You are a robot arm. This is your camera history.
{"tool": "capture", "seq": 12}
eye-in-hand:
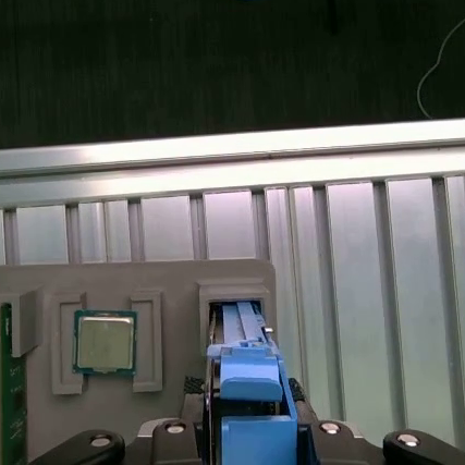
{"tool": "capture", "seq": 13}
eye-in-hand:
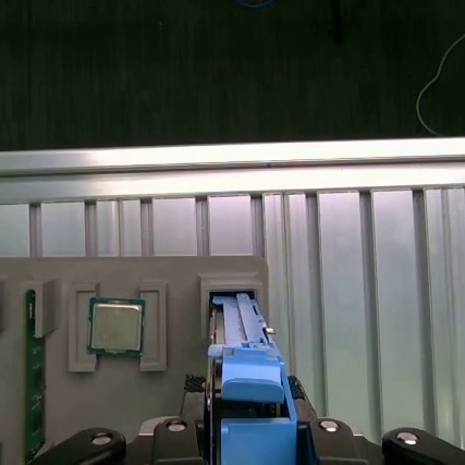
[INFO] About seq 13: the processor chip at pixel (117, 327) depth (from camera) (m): 0.28
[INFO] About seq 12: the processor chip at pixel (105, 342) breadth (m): 0.04
